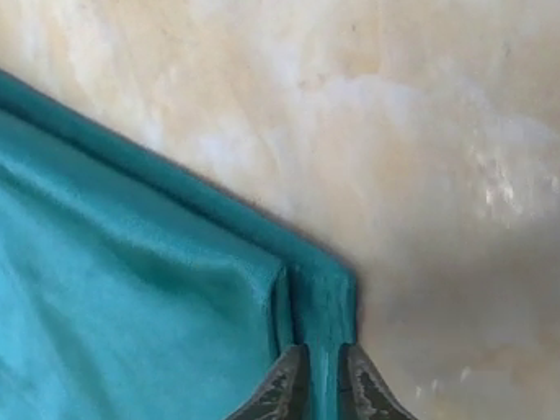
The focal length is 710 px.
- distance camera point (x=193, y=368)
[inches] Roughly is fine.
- Estimated at 8 in.
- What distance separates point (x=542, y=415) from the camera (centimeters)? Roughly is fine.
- The camera is 12 cm from point (x=542, y=415).
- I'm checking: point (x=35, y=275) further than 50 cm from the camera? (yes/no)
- no
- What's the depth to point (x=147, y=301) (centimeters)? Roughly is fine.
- 21 cm or so.
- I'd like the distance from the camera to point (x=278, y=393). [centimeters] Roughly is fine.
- I'd estimate 11 cm.
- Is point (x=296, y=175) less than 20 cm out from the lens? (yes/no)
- yes
